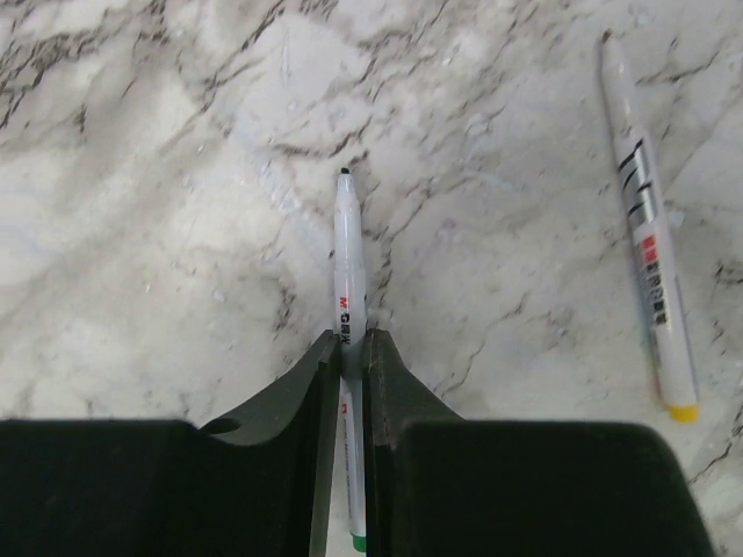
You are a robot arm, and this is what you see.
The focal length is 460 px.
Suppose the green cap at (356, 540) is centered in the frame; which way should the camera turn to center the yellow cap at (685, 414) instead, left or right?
right
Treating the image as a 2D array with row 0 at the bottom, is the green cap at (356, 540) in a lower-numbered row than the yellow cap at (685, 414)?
yes
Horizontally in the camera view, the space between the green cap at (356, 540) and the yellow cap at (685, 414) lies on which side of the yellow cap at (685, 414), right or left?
left
